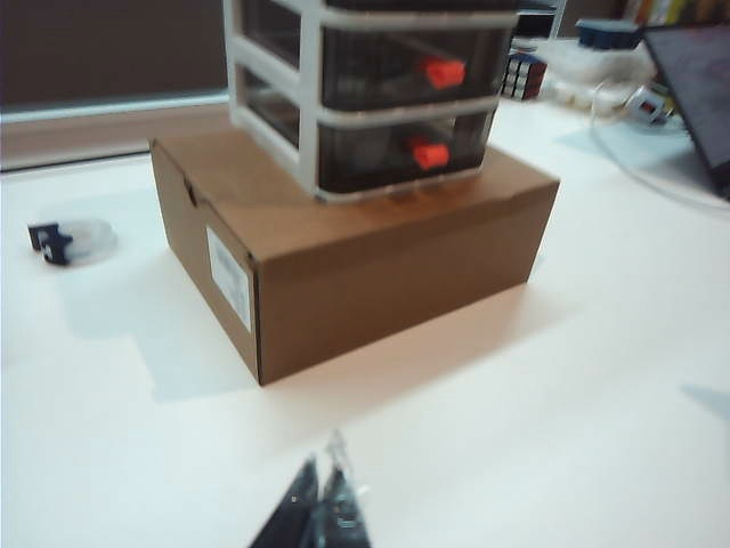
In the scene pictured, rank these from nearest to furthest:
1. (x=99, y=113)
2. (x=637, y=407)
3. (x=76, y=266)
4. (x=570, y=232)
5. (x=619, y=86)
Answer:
(x=637, y=407), (x=76, y=266), (x=570, y=232), (x=99, y=113), (x=619, y=86)

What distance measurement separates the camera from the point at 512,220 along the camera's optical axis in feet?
1.21

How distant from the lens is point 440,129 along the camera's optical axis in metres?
0.32

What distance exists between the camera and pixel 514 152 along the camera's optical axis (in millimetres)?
654

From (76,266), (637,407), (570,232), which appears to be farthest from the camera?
(570,232)

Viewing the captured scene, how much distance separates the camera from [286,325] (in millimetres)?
291

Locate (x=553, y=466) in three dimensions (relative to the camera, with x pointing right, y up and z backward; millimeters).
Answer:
(96, -103, -280)

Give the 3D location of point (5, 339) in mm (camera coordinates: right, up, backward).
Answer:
(-225, -39, -317)

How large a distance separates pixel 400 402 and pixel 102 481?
0.16 metres

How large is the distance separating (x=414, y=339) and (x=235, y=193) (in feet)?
0.49

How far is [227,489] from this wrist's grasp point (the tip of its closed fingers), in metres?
0.18

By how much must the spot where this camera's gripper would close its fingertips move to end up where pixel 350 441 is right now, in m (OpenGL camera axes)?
(-0.004, -0.052, -0.186)

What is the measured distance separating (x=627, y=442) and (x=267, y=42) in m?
0.33

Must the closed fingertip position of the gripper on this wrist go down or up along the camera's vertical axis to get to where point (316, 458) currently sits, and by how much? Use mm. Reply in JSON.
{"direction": "down", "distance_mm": 57}

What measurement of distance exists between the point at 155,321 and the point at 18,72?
0.40 m

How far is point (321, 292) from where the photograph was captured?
11.70 inches

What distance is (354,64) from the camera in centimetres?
26.5

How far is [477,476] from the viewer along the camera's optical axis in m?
0.27

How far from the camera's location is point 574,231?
0.50 metres

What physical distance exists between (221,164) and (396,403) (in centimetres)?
18.7

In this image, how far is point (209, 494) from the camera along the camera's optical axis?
0.25 meters

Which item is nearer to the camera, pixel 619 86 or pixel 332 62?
pixel 332 62

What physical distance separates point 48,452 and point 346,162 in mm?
216

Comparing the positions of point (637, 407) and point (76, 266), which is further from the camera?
point (76, 266)

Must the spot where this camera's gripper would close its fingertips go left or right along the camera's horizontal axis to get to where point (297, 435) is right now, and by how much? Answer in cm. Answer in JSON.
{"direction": "left", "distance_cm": 3.3}

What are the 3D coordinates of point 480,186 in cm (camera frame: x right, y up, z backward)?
(7.2, 6.0, -35.2)

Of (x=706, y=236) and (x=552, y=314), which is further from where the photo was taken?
(x=706, y=236)
